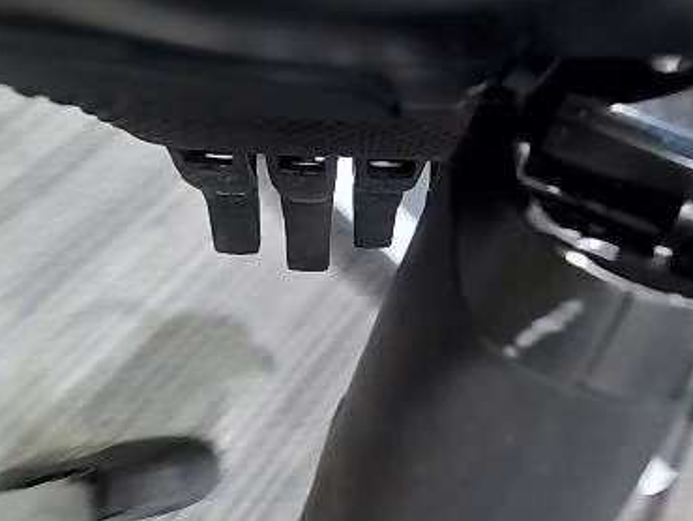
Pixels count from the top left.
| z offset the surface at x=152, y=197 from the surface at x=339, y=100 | 59.0 centimeters. |
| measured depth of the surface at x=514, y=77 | 6.1 centimeters. |
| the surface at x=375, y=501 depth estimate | 7.9 centimeters. |
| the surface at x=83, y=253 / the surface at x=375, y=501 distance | 61.3 centimeters. |
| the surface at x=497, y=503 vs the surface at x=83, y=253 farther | The surface at x=83, y=253. |
